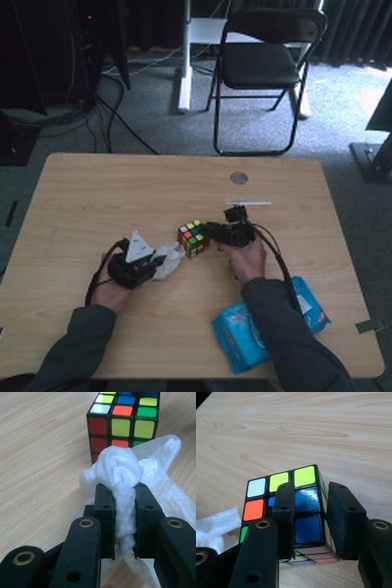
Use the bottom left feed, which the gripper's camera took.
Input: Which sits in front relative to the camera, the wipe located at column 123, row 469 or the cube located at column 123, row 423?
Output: The wipe.
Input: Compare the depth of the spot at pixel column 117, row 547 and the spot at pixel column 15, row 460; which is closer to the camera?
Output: The spot at pixel column 117, row 547.
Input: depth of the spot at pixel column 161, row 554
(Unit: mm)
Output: Roughly 72 mm.
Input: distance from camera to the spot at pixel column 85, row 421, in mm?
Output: Roughly 239 mm.
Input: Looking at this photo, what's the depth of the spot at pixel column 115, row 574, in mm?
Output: Roughly 123 mm.
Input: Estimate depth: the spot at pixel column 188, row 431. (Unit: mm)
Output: Roughly 210 mm.
